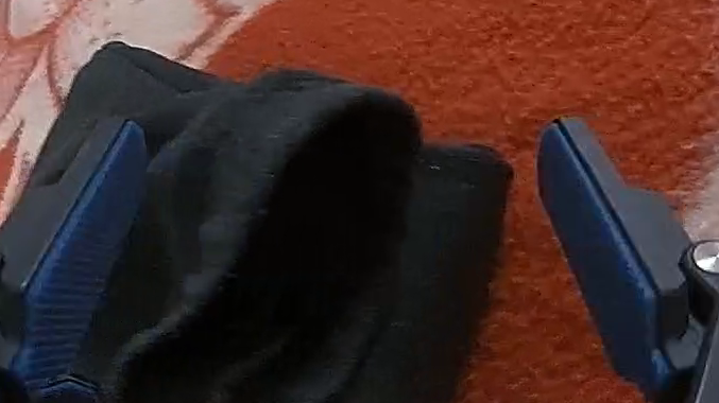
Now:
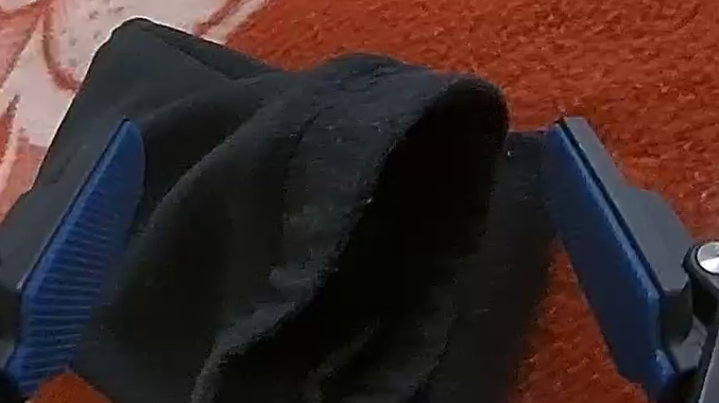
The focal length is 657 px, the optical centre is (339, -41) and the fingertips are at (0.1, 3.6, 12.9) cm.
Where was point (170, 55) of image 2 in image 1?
[134, 74]
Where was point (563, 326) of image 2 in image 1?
[502, 343]
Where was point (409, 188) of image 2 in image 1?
[317, 201]
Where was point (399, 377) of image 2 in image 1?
[309, 387]
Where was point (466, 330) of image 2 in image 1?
[385, 344]
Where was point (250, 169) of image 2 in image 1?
[174, 178]
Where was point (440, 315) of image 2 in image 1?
[354, 328]
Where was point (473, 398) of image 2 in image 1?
out of view
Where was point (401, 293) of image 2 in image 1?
[315, 304]
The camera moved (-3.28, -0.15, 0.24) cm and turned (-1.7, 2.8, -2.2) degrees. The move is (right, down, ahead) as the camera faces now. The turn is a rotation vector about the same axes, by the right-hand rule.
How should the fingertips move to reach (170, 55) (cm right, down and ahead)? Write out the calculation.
Same point in image 1: (134, 74)
Lens distortion: small
Without the rotation = (134, 74) rotated by (1.7, -2.8, 2.2) degrees = (95, 47)
Shift in x = 95 − 170 = -75 px
Pixels from centre = 95 − 339 = -244 px
Depth = (focal length × move right − pixels from centre × move ahead) ÷ shift = (657 × (-3.28) − (-244) × 0.24) ÷ (-75) = (-2154.96 − (-58.56)) ÷ (-75) = -2096.4 ÷ (-75) = 28.0 cm
Right of the camera ≈ -7.4 cm
Down from the camera ≈ 4.2 cm
Offset = (right, down, depth) − fingertips = (-7.4, 4.2, 28.0) − (0.1, 3.6, 12.9) = (-7.5, 0.6, 15.1) cm
Between the fingers? no
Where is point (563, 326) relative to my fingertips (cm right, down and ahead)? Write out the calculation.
Same point in image 1: (502, 343)
Lens distortion: too large to triangulate
Depth ≈ 17.1 cm
Right of the camera ≈ 6.9 cm
Down from the camera ≈ 11.3 cm
Offset = (right, down, depth) − fingertips = (6.9, 11.3, 17.1) − (0.1, 3.6, 12.9) = (6.8, 7.7, 4.2) cm
Between the fingers? no
